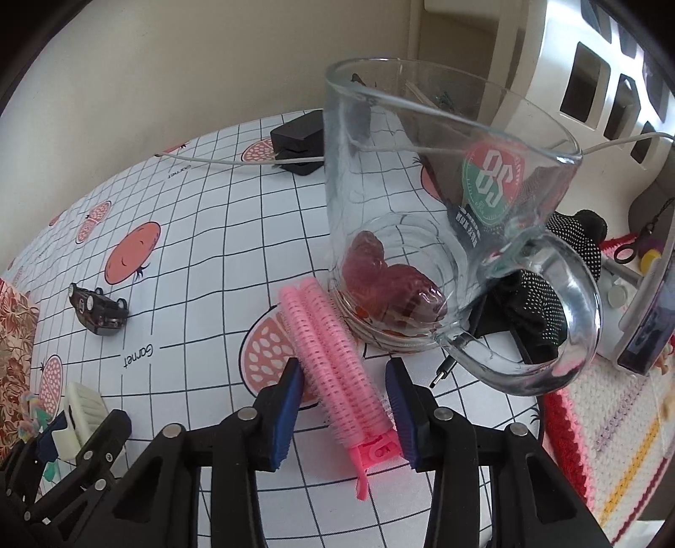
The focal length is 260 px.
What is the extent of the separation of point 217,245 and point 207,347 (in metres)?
0.076

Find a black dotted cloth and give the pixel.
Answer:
(581, 242)

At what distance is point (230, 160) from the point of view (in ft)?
0.743

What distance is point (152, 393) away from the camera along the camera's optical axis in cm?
11.8

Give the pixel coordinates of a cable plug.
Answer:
[443, 375]

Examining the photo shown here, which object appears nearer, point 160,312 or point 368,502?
point 368,502

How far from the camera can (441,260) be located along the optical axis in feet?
0.242

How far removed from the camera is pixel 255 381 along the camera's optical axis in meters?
0.125

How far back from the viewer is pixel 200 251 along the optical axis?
167 millimetres

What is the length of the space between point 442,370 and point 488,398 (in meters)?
0.040

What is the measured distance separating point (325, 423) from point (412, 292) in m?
0.075

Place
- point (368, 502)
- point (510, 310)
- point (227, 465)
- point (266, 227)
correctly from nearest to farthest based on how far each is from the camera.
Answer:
point (227, 465) < point (368, 502) < point (510, 310) < point (266, 227)

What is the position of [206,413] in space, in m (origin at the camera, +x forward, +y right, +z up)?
(0.115, -0.073, -0.063)

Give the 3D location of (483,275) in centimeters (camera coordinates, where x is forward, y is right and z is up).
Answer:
(7.1, 4.3, 0.7)

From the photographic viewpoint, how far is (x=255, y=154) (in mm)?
228

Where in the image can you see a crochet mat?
[591, 443]

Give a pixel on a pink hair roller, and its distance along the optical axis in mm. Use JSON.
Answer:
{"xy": [333, 358], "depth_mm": 116}

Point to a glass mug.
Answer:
(422, 190)

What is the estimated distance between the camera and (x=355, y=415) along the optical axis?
10.5cm

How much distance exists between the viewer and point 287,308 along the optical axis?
12.7 cm

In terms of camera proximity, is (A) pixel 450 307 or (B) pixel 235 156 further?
(B) pixel 235 156

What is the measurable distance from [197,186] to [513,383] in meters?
0.276
